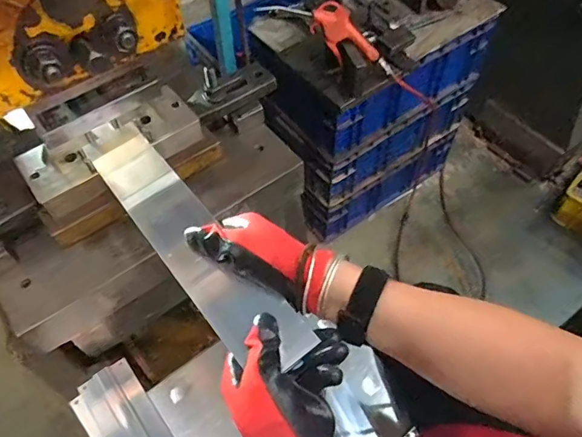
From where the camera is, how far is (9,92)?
34.4cm

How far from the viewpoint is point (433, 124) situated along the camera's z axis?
1.228 metres

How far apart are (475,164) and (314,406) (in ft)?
4.203

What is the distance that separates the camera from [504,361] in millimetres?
338

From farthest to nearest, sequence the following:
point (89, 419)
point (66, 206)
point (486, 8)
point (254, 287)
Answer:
point (486, 8) > point (89, 419) > point (66, 206) > point (254, 287)

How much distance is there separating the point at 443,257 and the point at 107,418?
958 mm

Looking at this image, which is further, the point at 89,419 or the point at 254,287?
the point at 89,419

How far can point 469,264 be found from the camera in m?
1.238

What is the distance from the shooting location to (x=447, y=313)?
360mm

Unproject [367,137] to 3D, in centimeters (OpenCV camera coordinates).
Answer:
(17.4, -18.5, 107.6)

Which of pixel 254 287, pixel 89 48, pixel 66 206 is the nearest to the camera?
pixel 89 48

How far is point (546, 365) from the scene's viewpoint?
324mm

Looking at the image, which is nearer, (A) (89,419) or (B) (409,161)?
(A) (89,419)

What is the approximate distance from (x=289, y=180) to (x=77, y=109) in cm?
24.7

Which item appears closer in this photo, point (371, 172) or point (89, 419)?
point (89, 419)

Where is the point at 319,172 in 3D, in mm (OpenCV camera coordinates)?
(69, -110, 1139)

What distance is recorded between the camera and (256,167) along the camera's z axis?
581mm

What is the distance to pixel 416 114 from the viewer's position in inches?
44.18

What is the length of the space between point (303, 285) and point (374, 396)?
0.823ft

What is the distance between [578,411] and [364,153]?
851 millimetres

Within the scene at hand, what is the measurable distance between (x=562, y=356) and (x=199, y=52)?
3.933 ft

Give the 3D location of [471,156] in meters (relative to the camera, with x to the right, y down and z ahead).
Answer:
(0.568, -0.195, 1.488)

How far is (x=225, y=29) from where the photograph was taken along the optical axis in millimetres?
958
